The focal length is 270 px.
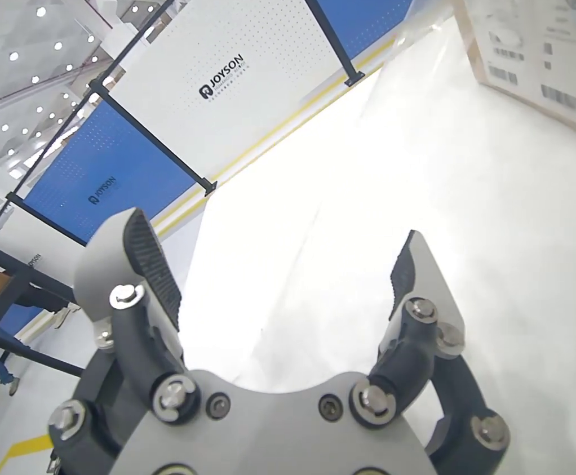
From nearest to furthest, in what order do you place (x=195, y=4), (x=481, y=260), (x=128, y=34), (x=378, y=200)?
(x=481, y=260) → (x=378, y=200) → (x=195, y=4) → (x=128, y=34)

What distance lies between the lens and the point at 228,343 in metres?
0.244

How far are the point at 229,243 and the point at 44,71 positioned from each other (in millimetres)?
5504

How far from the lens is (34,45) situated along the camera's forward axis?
327.7cm

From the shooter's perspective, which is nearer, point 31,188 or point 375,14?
point 375,14

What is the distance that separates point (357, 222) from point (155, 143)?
222.7cm

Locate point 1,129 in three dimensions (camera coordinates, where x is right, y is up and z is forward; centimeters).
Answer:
(-449.8, 166.5, 360.1)

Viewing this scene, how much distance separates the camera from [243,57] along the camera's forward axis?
1.753 metres

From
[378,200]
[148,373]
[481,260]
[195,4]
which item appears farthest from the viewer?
[195,4]

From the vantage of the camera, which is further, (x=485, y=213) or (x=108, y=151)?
(x=108, y=151)

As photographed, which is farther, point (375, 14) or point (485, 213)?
point (375, 14)

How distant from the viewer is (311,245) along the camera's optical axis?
251 millimetres

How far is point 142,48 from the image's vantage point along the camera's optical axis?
1708mm

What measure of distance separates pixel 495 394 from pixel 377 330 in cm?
6.4

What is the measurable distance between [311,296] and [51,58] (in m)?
5.562

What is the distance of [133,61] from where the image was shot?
1671 millimetres

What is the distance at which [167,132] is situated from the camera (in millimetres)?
1986

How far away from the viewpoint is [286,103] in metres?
2.022

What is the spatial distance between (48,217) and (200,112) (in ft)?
5.880

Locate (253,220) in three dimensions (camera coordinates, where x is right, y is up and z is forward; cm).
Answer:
(-4.3, 2.2, 34.3)

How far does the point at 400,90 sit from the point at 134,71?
208.5 cm

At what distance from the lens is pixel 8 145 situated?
148.24 inches

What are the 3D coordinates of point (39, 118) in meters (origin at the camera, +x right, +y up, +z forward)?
(-3.971, 1.879, 3.754)
